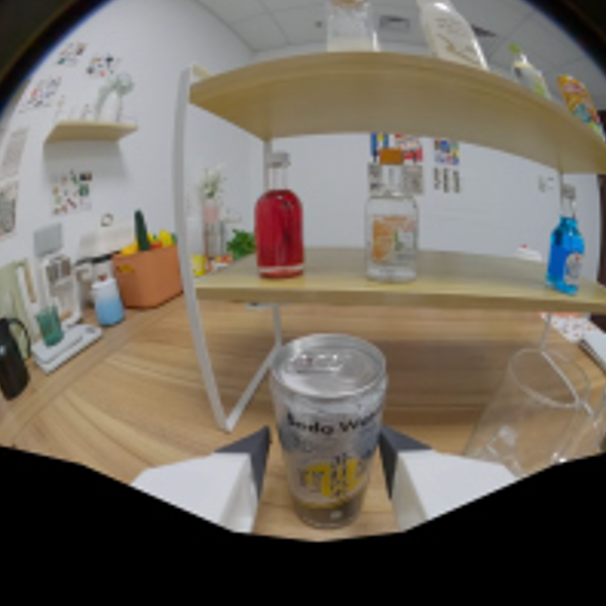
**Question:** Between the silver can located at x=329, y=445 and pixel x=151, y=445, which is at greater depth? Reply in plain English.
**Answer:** I'd go with pixel x=151, y=445.

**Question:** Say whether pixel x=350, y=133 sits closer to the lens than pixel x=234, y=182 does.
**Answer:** yes

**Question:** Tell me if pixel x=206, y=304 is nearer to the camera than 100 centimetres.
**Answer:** yes

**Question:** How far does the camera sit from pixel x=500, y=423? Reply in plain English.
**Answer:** Somewhere near 10.1 centimetres.

